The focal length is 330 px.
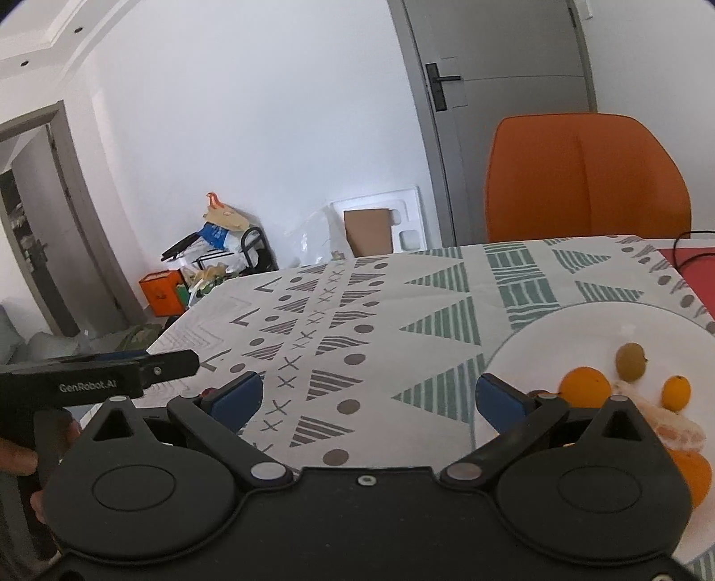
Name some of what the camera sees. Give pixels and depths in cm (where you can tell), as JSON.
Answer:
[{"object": "small orange citrus", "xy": [676, 392]}, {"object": "brownish-green kiwi-like fruit", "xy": [630, 361], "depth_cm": 17.5}]

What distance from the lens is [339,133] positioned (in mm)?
1488

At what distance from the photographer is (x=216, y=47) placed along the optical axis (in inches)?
51.33

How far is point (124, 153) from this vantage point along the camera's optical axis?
1.745 metres

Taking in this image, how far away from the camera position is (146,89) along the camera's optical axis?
1.472 meters

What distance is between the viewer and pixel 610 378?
186 mm

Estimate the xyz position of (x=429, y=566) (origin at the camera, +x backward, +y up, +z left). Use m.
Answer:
(-0.035, -0.038, -0.009)

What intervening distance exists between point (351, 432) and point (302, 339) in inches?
5.17

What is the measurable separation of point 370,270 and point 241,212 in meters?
1.650

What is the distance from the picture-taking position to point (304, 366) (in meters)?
0.291

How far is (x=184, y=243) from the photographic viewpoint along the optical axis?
1.846m

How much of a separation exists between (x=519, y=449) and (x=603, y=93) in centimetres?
164.0

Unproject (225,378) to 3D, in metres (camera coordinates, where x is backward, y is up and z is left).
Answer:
(-0.305, -0.083, 0.142)

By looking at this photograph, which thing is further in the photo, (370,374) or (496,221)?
(496,221)

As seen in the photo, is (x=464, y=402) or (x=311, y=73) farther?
(x=311, y=73)

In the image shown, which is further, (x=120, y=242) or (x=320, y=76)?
(x=120, y=242)

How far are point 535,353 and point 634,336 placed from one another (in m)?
0.088

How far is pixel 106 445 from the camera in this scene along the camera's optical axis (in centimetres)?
5.1
